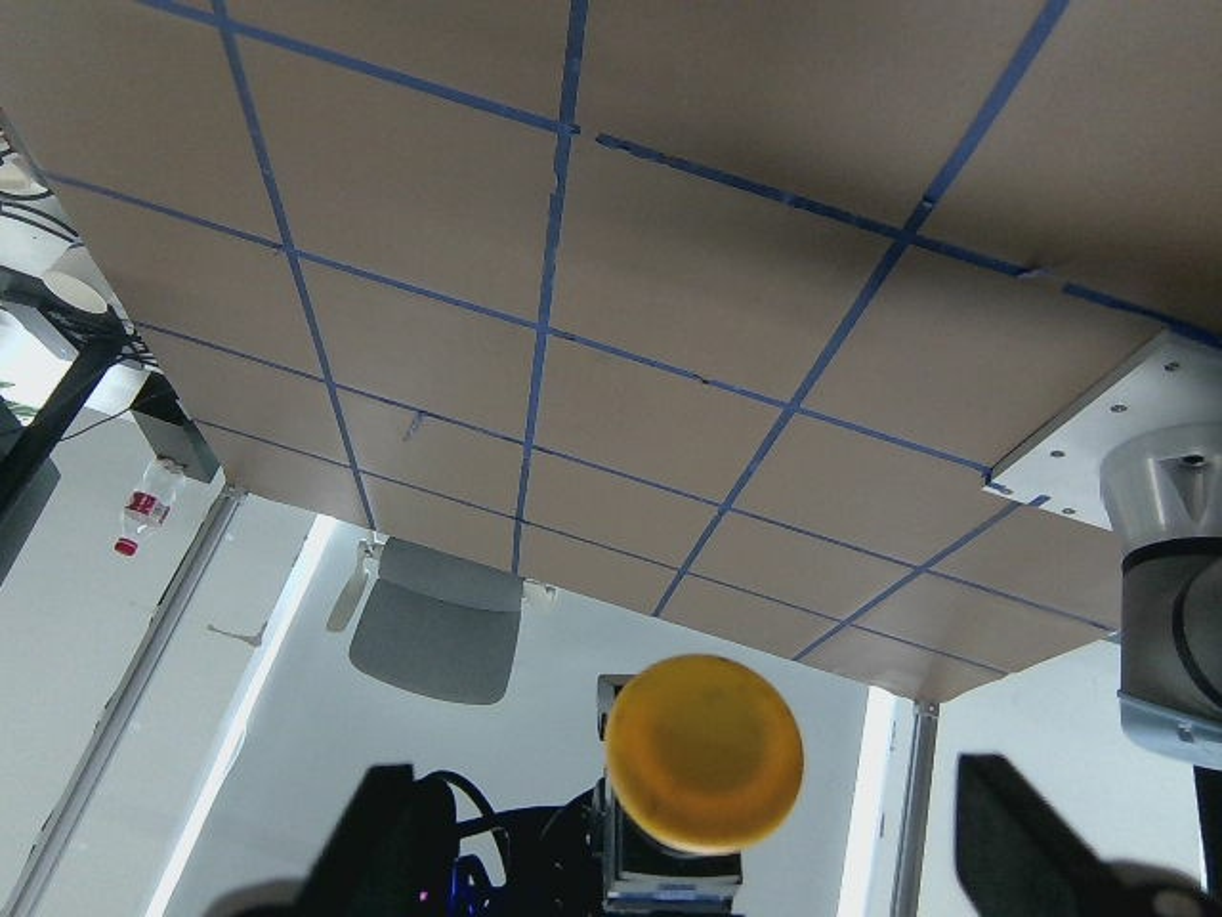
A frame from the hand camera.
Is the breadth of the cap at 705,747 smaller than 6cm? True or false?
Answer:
True
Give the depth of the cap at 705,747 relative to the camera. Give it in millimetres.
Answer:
182mm
